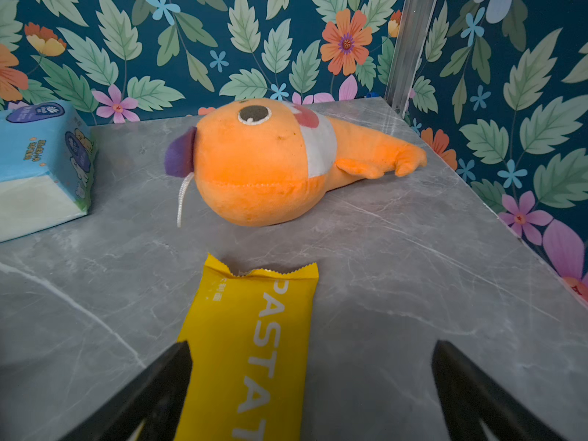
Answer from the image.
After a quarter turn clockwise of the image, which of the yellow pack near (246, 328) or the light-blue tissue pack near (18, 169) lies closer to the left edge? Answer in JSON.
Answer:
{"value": "the yellow pack"}
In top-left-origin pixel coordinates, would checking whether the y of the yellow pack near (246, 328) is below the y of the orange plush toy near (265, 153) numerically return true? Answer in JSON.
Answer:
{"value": "no"}
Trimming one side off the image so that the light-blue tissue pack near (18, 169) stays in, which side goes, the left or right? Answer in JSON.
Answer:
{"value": "right"}
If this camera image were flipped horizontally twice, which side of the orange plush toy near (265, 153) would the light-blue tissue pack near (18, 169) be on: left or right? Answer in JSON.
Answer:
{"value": "left"}
